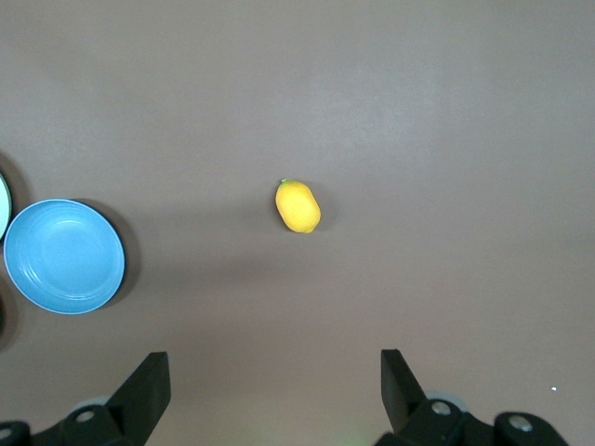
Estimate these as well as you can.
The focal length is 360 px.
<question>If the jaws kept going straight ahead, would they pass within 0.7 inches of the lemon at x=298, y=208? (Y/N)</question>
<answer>N</answer>
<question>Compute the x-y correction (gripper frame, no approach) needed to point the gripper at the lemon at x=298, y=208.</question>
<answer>1.3 centimeters right / 3.9 centimeters up</answer>
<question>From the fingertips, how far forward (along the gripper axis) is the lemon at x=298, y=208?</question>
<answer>Approximately 39.2 centimeters</answer>
